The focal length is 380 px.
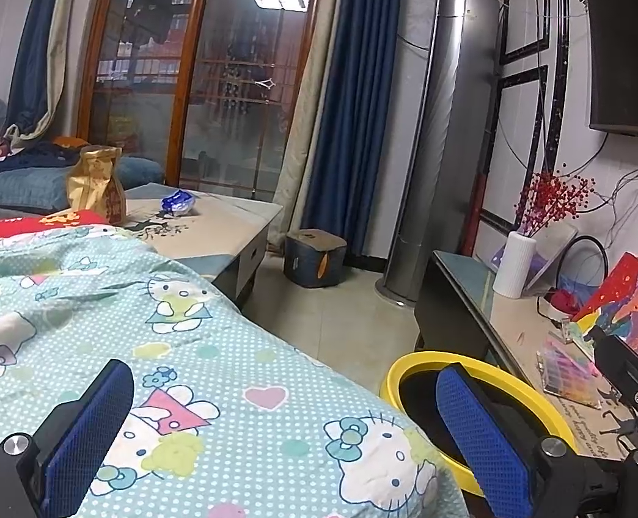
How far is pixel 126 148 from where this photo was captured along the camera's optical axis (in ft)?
8.023

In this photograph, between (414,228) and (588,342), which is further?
(414,228)

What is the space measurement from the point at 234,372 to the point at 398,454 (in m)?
0.153

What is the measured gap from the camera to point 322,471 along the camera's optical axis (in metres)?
0.220

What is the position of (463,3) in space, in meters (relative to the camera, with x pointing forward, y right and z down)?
(1.492, 0.771, -1.294)

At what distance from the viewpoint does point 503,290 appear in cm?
107.1

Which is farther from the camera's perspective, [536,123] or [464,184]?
[464,184]

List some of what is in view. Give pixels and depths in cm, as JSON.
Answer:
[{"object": "bin", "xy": [517, 387], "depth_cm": 47.2}, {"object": "Hello Kitty cloth", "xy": [179, 350], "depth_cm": 32.3}]

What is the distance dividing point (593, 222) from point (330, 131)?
1.482 metres

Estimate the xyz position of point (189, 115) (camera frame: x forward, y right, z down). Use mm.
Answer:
(2363, -880, -1001)

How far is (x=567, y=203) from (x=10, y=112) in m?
3.105

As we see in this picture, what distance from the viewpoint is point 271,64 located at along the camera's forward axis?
225.7cm

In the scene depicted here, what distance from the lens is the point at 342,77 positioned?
1.933 metres

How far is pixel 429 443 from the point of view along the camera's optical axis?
27.8cm

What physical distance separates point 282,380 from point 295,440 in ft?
0.235

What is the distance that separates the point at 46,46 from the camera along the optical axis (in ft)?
5.841

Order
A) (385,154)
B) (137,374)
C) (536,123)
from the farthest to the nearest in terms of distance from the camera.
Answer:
(385,154) > (536,123) > (137,374)

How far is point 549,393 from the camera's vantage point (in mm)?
582
